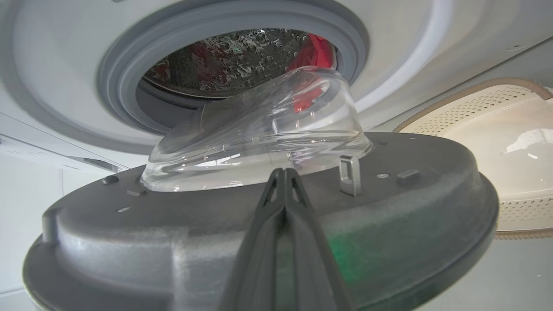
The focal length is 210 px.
(1) Please determine how far apart point column 482, row 276 and point column 467, row 295 are.
(A) 0.060 metres
(B) 0.037 metres
Solution: (A)
(2) Guess how far point column 494, row 166 is from the lens.
(A) 0.380 metres
(B) 0.599 metres
(C) 0.241 metres
Solution: (A)
(3) Camera-to-point column 505, row 163 range?
(A) 0.171 metres
(B) 0.080 metres
(C) 0.367 metres
(D) 0.037 metres
Solution: (C)
(4) Looking at this photo, what's the depth of point column 513, row 231?
(A) 0.355 metres
(B) 0.166 metres
(C) 0.078 metres
Solution: (A)
(5) At what distance from the camera does point column 467, row 295 appear?
(A) 1.239 metres
(B) 0.424 metres
(C) 0.725 metres
Solution: (B)
(6) How far back from the lens is point column 476, row 288?
(A) 0.685 metres
(B) 0.409 metres
Solution: (B)
(7) Compare the depth of point column 149, row 52 and point column 482, row 276; which is closer to the camera?
(A) point column 149, row 52
(B) point column 482, row 276
Solution: (A)
